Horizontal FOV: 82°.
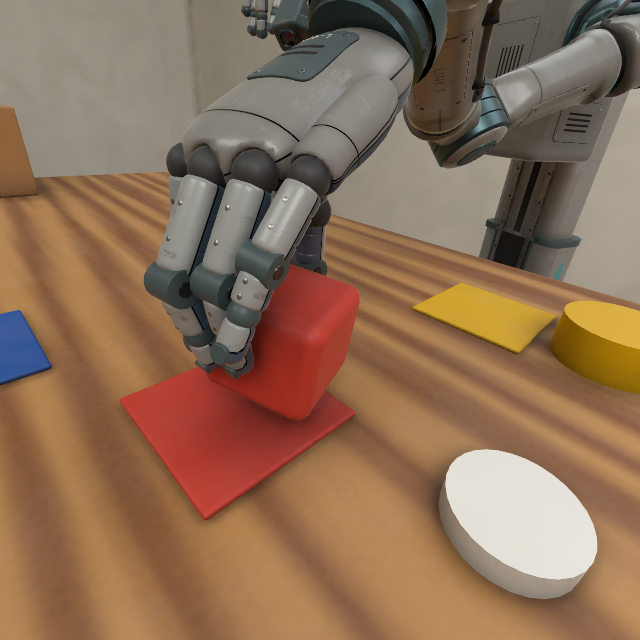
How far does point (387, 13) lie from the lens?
0.150 m

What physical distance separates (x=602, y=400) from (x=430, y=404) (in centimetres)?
12.2

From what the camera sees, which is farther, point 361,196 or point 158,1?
point 158,1

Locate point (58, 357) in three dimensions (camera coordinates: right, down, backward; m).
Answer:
(-0.180, 0.026, -0.254)

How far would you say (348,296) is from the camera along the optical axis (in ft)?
0.612

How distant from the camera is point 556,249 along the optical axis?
81.0 centimetres

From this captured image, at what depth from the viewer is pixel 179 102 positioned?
397.2 cm

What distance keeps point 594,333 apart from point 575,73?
396mm

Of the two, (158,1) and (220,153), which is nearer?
(220,153)

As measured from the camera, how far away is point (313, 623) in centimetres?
13.0

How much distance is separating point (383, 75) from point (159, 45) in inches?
183.49

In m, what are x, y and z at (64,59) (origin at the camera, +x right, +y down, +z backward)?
(-2.221, -2.264, -3.206)

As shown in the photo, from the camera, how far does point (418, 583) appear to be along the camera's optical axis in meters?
0.143

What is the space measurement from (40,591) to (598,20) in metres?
0.806

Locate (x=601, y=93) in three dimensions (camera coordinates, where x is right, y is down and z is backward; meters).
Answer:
(0.376, -0.303, -0.493)

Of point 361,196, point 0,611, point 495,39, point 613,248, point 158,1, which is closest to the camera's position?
point 0,611

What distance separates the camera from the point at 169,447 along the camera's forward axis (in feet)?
0.617

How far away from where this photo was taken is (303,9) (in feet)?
0.760

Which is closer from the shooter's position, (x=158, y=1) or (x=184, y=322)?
(x=184, y=322)

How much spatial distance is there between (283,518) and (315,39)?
0.206m

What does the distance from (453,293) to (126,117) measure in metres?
4.381

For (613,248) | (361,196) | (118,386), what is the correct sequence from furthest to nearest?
(361,196) > (613,248) > (118,386)

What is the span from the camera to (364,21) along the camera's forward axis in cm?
15.5
